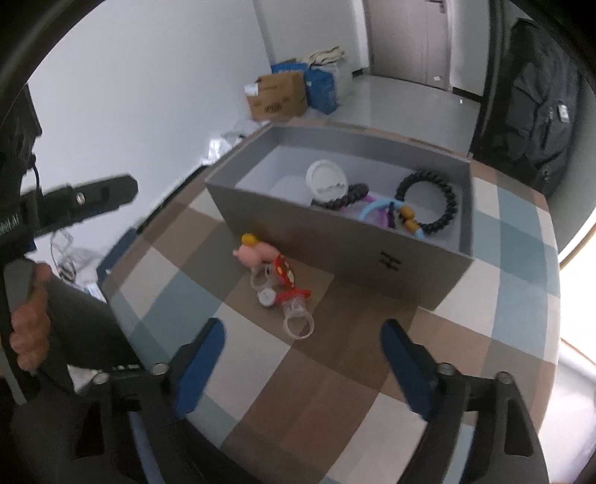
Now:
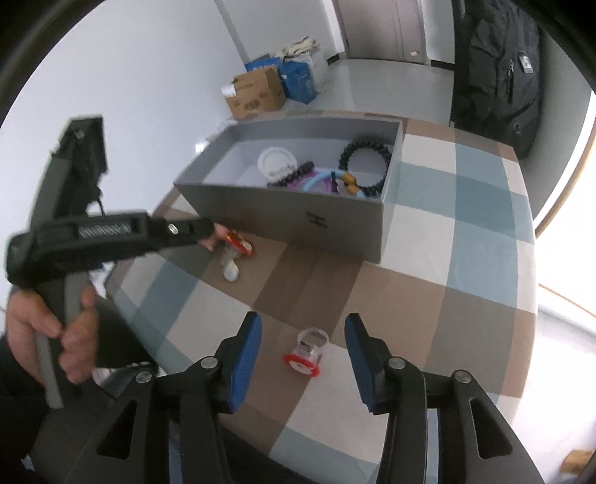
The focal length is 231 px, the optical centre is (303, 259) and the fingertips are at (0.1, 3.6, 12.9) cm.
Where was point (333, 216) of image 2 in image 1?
[411, 261]
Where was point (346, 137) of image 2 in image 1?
[405, 165]
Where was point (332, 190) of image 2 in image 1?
[388, 222]
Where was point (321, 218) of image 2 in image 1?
[396, 261]
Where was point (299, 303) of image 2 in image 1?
[349, 347]
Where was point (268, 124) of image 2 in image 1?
[314, 132]
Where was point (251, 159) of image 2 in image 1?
[290, 169]
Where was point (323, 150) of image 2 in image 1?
[376, 174]
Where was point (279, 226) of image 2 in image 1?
[334, 256]
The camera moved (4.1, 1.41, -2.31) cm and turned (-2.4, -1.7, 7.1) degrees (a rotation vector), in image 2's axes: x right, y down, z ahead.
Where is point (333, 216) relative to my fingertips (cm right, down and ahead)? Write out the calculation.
In image 1: (411, 261)
Lens distortion: too large to triangulate
Estimated depth ≈ 13.1 cm
Right of the camera = (x - centre x) * depth / focal length = (333 - 303) * 13.1 / 231 = 1.7 cm
Down from the camera = (y - centre y) * depth / focal length = (216 - 259) * 13.1 / 231 = -2.4 cm
Offset = (right, down, depth) - fingertips = (1.7, -2.4, 13.1) - (0.1, 3.6, 12.9) = (1.6, -6.0, 0.2) cm
Would the fingertips close on that exact spot? no
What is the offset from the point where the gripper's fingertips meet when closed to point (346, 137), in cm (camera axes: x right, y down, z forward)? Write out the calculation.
In image 1: (405, 165)
Lens distortion: too large to triangulate
Estimated depth ≈ 17.7 cm
Right of the camera ≈ 3.7 cm
Down from the camera ≈ -10.5 cm
Offset = (right, down, depth) - fingertips = (3.7, -10.5, 17.7) - (0.1, 3.6, 12.9) = (3.6, -14.1, 4.8) cm
Would the fingertips close on that exact spot? no
